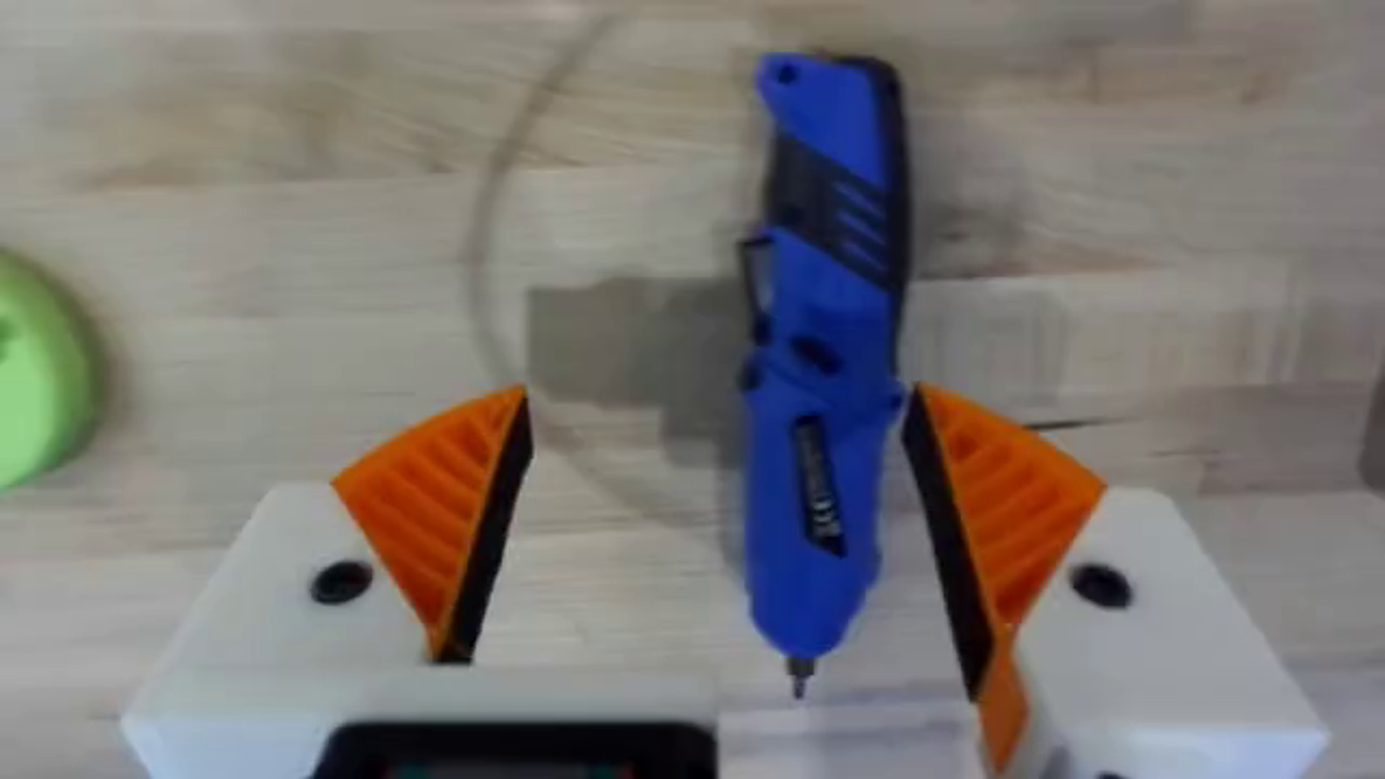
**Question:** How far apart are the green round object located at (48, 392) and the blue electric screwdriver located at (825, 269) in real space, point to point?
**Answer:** Roughly 266 mm

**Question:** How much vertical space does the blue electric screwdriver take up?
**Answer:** Roughly 46 mm

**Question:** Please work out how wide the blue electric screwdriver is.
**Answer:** Roughly 49 mm

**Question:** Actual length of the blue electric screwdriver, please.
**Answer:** Roughly 196 mm

